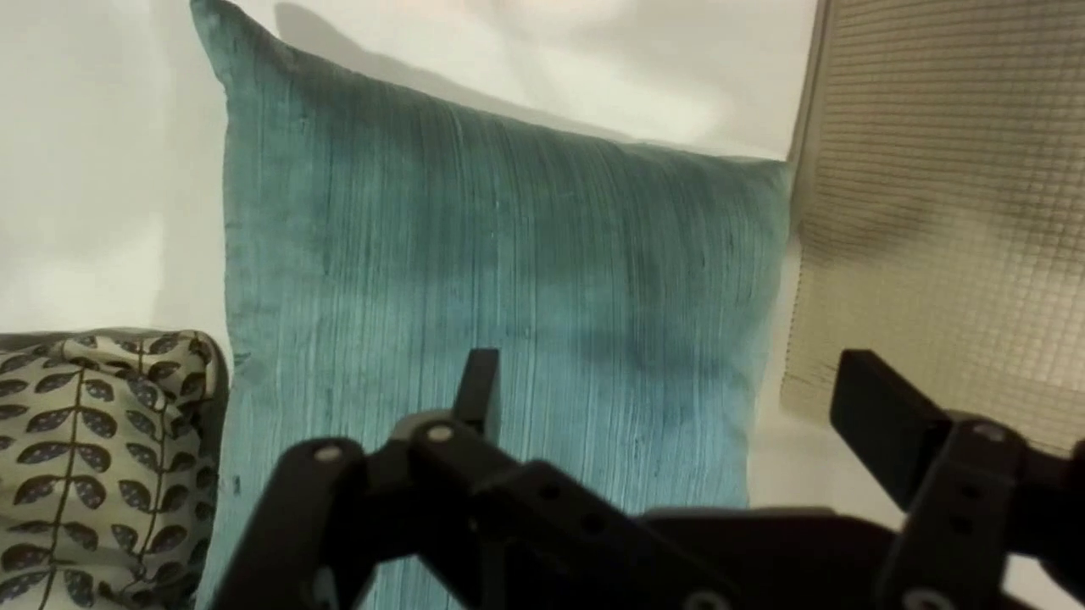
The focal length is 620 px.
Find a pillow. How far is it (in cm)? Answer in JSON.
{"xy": [446, 230], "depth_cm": 26.4}
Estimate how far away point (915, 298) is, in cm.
40.0
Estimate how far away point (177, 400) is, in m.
0.375
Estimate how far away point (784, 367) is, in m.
0.495
